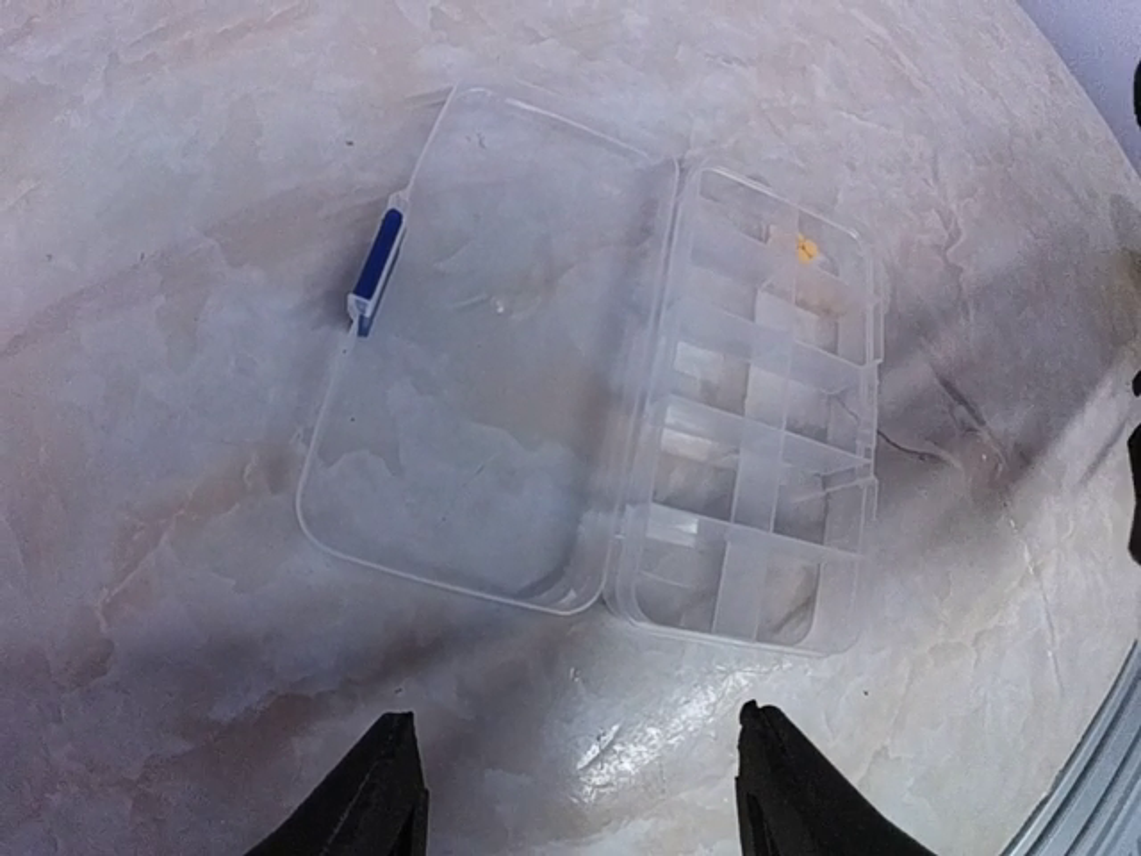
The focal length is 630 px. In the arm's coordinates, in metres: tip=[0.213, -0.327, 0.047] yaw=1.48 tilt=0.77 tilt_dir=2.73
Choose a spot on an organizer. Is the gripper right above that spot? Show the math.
Organizer: pixel (603, 391)
Going straight down, the gripper lands at: (524, 703)
Gap right in the picture: about 0.020 m
Gap up in the picture: about 0.074 m
Picture right, in the arm's axes = (cos(yaw), sin(yaw)) = (cos(1.48), sin(1.48)) = (0.091, 0.996)
Picture up, in the arm's axes = (-sin(yaw), cos(yaw)) = (-0.996, 0.091)
Move = gap right * picture right + gap up * picture up = 0.020 * (0.091, 0.996) + 0.074 * (-0.996, 0.091) = (-0.072, 0.027) m
New position = tip + move = (0.213, -0.327) + (-0.072, 0.027) = (0.141, -0.300) m
Length of the move = sqrt((-0.072)^2 + 0.027^2) = 0.077 m
Lined up (within 0.02 m)? 0.077 >= 0.02, so no
